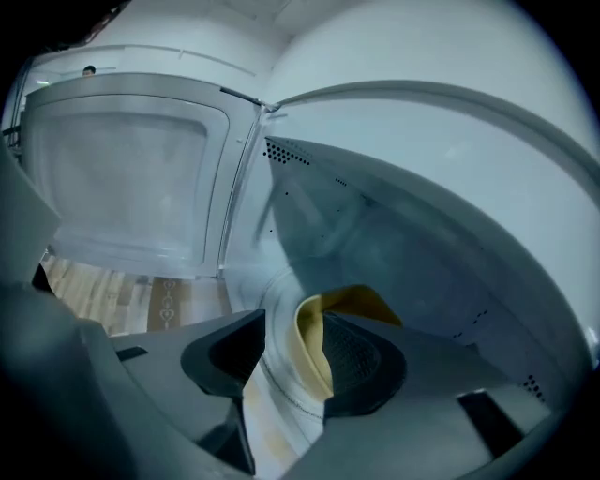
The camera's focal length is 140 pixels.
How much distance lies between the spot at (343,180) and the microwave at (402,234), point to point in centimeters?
16.9 cm.
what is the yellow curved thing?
it's a yellow piece of something thin and bent, held between the gripper's fingers.
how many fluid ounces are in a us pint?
there are 16 fluid ounces in a us pint.
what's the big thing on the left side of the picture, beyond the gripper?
it's the open door of an appliance that looks like a microwave.
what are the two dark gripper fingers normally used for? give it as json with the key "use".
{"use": "grasping and holding objects"}
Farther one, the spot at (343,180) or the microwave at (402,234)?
The microwave at (402,234).
